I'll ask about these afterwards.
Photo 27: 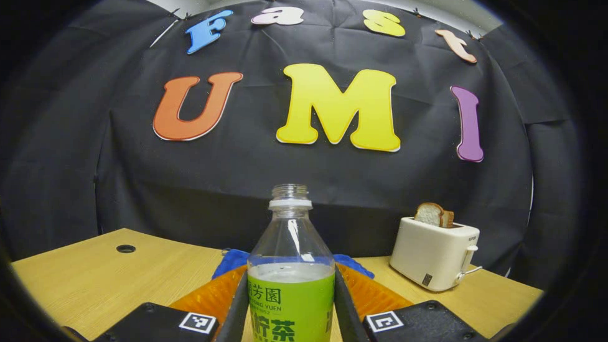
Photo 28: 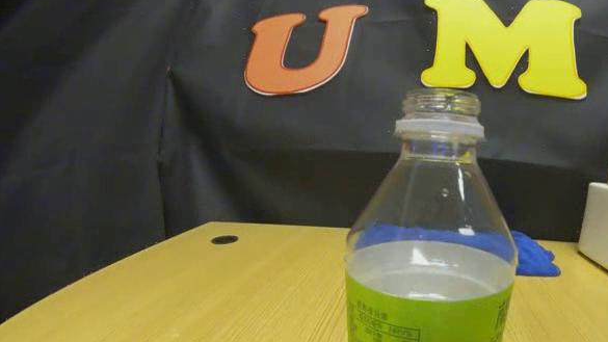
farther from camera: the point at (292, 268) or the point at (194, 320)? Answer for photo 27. That would be the point at (292, 268).
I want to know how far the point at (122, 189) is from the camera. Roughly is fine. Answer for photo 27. 0.46 metres or so.
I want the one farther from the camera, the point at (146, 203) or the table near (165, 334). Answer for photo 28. My answer is the point at (146, 203).
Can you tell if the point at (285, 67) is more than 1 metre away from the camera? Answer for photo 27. No
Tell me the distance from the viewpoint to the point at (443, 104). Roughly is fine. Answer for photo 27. About 0.53 metres from the camera.
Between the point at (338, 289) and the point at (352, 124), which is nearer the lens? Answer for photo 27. Going with the point at (338, 289).
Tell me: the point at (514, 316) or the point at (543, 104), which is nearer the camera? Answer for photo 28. The point at (514, 316) is closest.
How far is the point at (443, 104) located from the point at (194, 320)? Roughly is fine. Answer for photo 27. Just about 0.80 metres.
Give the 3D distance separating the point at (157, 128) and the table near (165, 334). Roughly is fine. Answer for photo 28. Somewhere around 0.68 metres.
